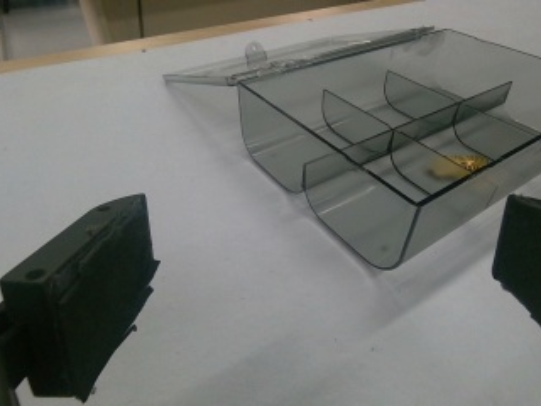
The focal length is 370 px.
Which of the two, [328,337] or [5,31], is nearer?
[328,337]

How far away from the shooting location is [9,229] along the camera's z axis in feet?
0.58

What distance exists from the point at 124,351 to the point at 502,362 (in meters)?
0.13

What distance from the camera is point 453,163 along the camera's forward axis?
0.21 m

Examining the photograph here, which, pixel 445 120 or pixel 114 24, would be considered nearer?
pixel 445 120

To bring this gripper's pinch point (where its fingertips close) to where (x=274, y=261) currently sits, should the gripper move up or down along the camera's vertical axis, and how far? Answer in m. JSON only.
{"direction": "down", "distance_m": 0.024}

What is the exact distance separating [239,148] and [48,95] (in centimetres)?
16.9

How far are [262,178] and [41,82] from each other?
0.23 meters

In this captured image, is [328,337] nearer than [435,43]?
Yes

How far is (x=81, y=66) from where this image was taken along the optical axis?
1.083 feet

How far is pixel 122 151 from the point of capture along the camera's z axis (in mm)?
230

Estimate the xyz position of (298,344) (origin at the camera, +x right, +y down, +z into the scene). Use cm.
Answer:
(1.0, 5.1, 13.3)

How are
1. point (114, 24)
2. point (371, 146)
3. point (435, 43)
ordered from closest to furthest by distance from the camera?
point (371, 146)
point (435, 43)
point (114, 24)

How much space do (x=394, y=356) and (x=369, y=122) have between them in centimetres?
13.4

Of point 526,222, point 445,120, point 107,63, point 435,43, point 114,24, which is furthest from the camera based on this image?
point 114,24

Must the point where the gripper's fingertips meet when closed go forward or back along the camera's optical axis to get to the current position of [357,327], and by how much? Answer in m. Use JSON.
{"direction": "forward", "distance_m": 0.026}

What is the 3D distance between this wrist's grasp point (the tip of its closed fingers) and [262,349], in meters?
0.06

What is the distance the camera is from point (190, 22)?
142.0 centimetres

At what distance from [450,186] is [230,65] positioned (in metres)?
0.26

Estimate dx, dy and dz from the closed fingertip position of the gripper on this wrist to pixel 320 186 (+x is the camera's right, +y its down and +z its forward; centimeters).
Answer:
(0.9, -0.9, 5.7)

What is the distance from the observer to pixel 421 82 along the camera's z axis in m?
0.28

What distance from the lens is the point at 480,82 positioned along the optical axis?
0.26 meters

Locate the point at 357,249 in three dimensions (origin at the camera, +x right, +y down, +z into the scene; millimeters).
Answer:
(39, 21, 164)

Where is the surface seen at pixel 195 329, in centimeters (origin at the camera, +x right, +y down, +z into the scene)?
(-2.8, 4.7, 13.8)

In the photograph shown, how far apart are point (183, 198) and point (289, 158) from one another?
6.1cm

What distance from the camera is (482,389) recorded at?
0.389ft

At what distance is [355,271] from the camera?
6.21 inches
